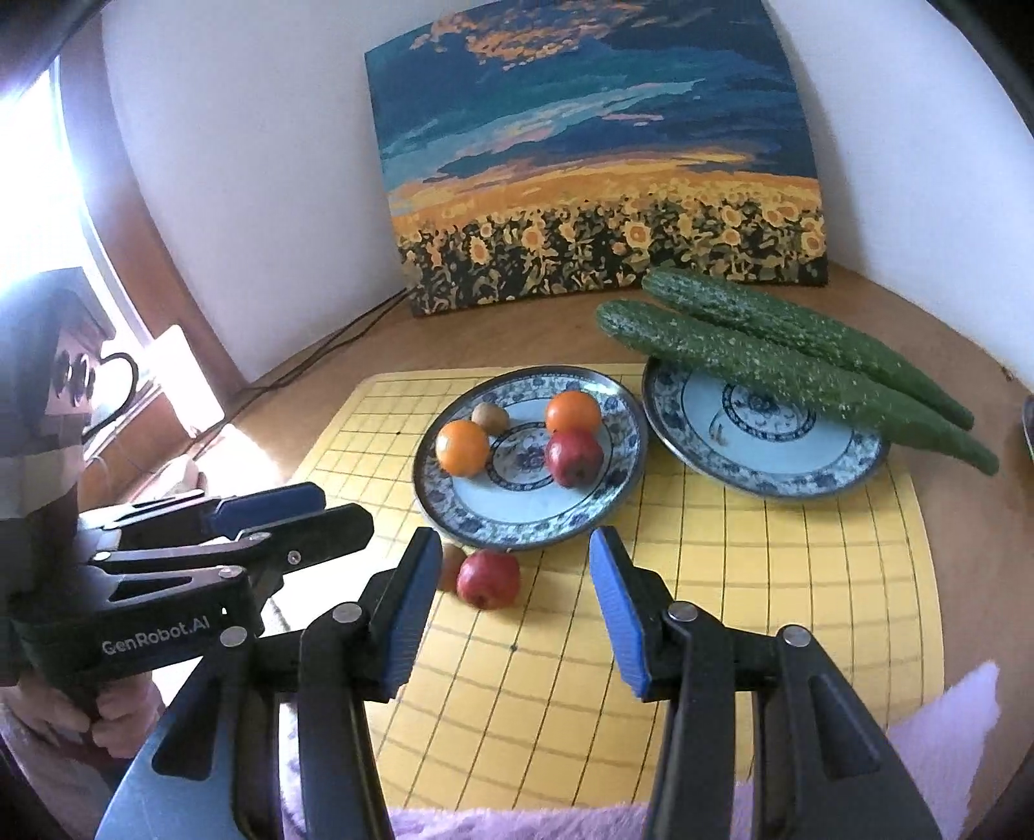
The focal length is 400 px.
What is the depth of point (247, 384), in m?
0.506
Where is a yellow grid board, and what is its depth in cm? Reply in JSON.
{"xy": [808, 582], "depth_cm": 14.7}
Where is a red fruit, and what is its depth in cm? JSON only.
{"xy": [488, 579], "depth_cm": 17.0}
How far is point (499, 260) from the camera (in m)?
0.408
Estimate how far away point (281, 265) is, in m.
0.444
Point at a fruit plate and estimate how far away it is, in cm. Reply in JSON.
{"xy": [621, 472], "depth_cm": 21.7}
